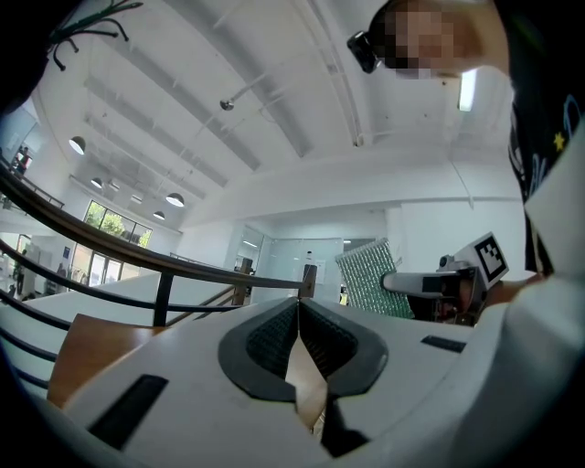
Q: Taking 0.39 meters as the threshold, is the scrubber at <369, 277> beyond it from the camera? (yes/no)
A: no
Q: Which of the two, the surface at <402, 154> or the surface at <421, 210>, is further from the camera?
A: surface at <402, 154>
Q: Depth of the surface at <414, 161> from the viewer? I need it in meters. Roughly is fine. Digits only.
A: 1.8
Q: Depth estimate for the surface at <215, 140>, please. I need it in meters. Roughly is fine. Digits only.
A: 2.9
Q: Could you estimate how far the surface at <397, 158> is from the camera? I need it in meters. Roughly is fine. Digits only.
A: 2.0
